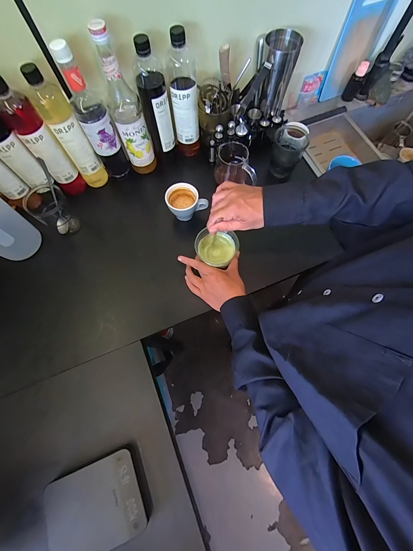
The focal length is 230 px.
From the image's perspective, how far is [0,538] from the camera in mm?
416

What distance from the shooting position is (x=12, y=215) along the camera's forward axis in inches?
21.07

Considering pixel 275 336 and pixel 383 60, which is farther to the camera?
pixel 383 60

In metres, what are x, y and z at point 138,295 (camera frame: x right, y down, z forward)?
(-0.168, 0.049, 0.570)

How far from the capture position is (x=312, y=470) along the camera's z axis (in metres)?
0.235

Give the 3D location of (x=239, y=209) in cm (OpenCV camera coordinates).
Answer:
(5.7, -11.3, 39.8)

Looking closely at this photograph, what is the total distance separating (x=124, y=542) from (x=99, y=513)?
0.197ft

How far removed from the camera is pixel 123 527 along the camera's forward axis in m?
0.386

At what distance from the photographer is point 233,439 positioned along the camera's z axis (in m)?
1.248

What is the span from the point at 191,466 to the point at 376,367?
1.326m

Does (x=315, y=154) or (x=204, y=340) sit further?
(x=204, y=340)

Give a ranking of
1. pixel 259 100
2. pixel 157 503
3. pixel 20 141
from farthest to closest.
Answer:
pixel 259 100 > pixel 20 141 > pixel 157 503

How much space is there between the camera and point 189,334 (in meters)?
1.370

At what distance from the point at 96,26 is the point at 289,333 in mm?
614

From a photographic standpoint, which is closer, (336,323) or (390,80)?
(336,323)

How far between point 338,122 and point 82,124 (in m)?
0.770

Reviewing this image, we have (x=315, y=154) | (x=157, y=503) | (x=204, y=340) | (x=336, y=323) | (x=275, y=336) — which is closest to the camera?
(x=336, y=323)

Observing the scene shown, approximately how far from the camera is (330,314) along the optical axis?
30.0 centimetres

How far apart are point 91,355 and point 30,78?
550 millimetres

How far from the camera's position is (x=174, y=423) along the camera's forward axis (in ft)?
4.185

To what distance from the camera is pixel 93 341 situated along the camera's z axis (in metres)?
0.519

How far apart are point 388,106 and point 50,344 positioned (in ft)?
4.261

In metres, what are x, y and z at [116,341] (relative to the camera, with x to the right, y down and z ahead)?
(-0.202, 0.149, 0.524)
